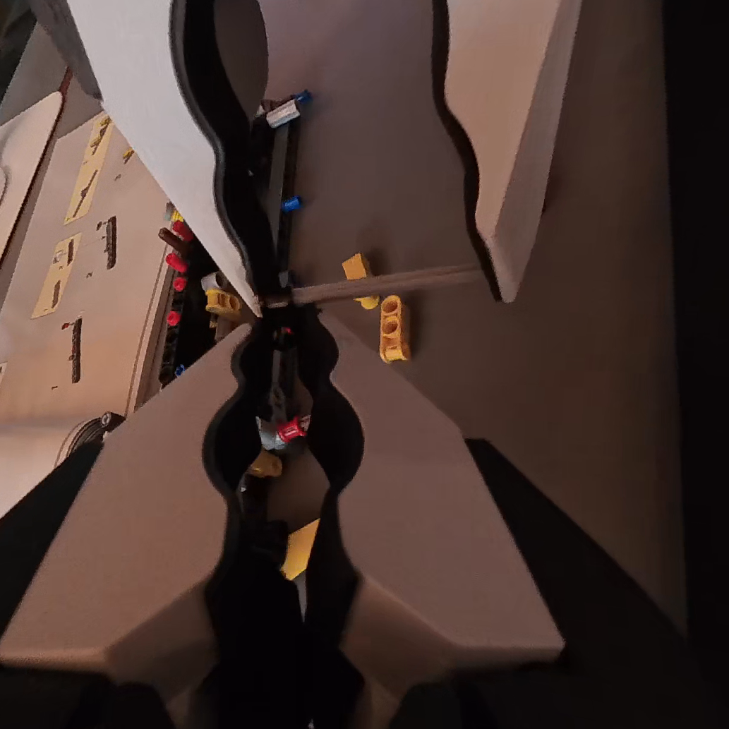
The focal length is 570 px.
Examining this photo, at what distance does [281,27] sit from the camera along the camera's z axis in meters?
0.33

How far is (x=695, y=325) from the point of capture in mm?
141

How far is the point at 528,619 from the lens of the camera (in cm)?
7.0

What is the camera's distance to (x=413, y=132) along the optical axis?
237 millimetres

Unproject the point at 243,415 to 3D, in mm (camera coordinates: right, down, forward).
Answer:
(-23, 9, 101)

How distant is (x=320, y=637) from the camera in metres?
0.17

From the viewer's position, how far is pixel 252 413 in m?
0.10

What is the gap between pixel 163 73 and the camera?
105mm

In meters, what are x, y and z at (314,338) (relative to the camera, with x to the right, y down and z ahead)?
(-0.012, -0.005, 0.124)

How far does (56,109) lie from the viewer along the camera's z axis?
0.48 meters

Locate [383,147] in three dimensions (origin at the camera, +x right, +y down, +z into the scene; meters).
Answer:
(0.006, -0.090, 0.244)

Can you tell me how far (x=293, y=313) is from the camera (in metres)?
0.13
